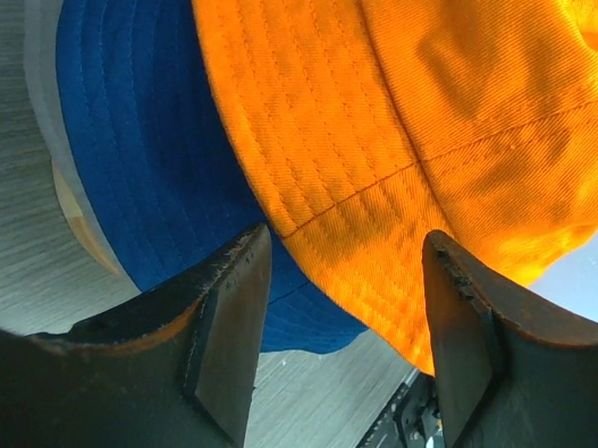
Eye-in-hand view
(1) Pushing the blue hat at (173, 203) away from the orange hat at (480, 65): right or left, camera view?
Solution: left
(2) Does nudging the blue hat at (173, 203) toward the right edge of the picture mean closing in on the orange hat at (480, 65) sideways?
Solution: yes
